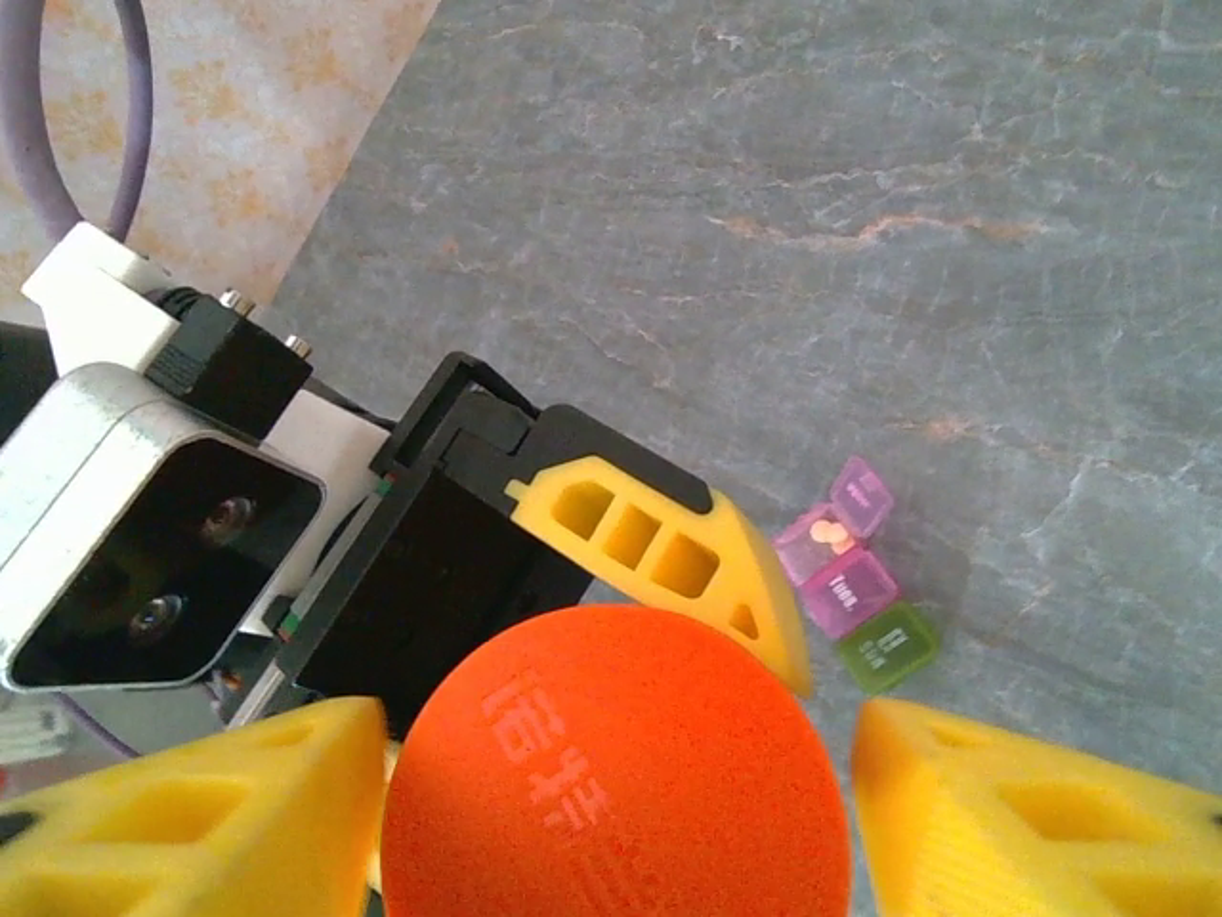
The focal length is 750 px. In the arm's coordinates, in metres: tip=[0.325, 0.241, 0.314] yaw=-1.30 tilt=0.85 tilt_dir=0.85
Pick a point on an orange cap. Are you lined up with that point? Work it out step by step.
Orange cap: pixel (608, 763)
Where the gripper would land if lowered vertically: (621, 733)
Error right in the image ≈ 0.006 m
Error up in the image ≈ -0.001 m
Image right, in the arm's axes = (cos(yaw), sin(yaw)) = (cos(-1.30), sin(-1.30)) = (0.267, -0.964)
Image up, in the arm's axes = (-sin(yaw), cos(yaw)) = (0.964, 0.267)
Move = error right · image right + error up · image up = 0.006 · (0.267, -0.964) + (-0.001) · (0.964, 0.267) = (0.001, -0.006) m
New position = tip + move = (0.325, 0.241) + (0.001, -0.006) = (0.326, 0.235) m
Length of the move = √(0.001² + (-0.006)²) = 0.006 m
Lined up (within 0.02 m)? 0.006 < 0.02, so yes
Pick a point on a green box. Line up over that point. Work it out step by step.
Green box: pixel (892, 644)
Where the gripper would land if lowered vertically: (621, 733)
Error right in the image ≈ -0.026 m, ignoring height (the point only appears right of the landing spot because of the viewpoint)
Error up in the image ≈ 0.005 m
Image right, in the arm's axes = (cos(yaw), sin(yaw)) = (cos(-1.30), sin(-1.30)) = (0.267, -0.964)
Image up, in the arm's axes = (-sin(yaw), cos(yaw)) = (0.964, 0.267)
Move = error right · image right + error up · image up = -0.026 · (0.267, -0.964) + 0.005 · (0.964, 0.267) = (-0.002, 0.026) m
New position = tip + move = (0.325, 0.241) + (-0.002, 0.026) = (0.323, 0.267) m
Length of the move = √((-0.002)² + 0.026²) = 0.026 m
Lined up to begin with (within 0.02 m)? 0.026 ≥ 0.02, so no
